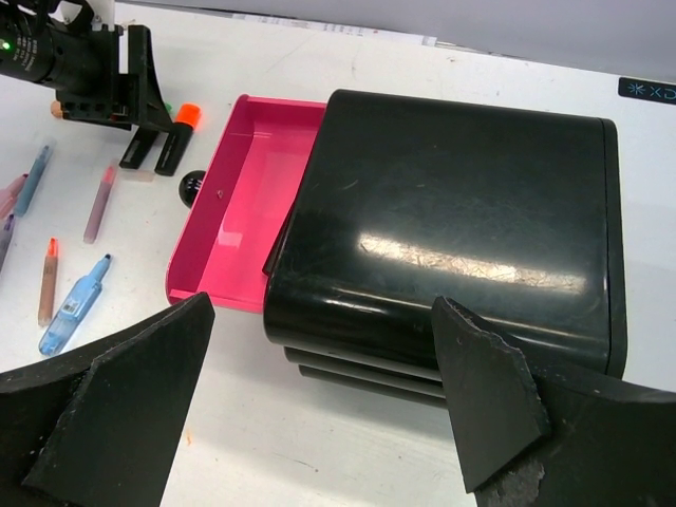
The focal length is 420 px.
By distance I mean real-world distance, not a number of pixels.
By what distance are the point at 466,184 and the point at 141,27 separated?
383 mm

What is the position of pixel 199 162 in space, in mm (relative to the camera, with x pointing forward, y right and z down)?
(515, -174, -122)

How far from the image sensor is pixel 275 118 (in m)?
0.336

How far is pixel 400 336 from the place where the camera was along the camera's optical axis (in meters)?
0.227

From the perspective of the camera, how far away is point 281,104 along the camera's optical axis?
322 millimetres

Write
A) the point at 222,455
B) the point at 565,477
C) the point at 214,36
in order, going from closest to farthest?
the point at 565,477
the point at 222,455
the point at 214,36

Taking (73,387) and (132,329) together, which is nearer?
(73,387)

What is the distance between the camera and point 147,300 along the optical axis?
1.441ft

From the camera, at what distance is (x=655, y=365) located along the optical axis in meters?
0.369

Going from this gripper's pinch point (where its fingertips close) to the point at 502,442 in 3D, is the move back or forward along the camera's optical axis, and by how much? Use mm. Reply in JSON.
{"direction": "back", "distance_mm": 60}

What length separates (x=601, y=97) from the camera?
1.664ft

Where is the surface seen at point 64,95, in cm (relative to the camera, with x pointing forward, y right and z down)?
(42.9, -28.7, -17.2)

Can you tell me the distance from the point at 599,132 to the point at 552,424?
25.3 cm

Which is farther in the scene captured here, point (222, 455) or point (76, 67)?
point (76, 67)

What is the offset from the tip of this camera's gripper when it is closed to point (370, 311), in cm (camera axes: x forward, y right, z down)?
(7.8, 2.4, 1.2)

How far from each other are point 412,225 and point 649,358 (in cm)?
29.4

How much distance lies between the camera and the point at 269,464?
361 millimetres

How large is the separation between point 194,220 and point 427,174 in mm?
156

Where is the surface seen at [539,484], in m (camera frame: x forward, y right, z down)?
(0.075, 0.037, 0.041)

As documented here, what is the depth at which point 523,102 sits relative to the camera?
0.513 m

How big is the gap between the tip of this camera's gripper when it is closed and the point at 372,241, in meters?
0.097

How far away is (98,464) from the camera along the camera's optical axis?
3.20 inches

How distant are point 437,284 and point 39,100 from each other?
654 mm

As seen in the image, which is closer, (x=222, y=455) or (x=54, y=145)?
(x=222, y=455)

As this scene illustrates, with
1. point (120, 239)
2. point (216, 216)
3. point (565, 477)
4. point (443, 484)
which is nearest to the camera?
point (565, 477)

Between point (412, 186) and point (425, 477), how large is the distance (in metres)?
0.248

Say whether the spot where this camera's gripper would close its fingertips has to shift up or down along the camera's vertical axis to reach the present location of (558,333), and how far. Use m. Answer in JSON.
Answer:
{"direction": "down", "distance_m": 0.021}
